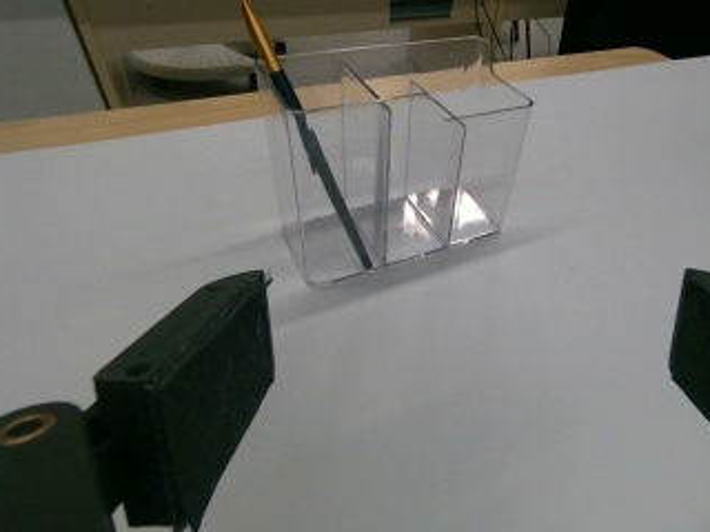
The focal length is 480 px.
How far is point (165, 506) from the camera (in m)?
0.063
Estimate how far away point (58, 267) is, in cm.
25.5
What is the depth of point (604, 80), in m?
0.513
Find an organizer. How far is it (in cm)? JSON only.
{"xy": [416, 120], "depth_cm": 21.8}
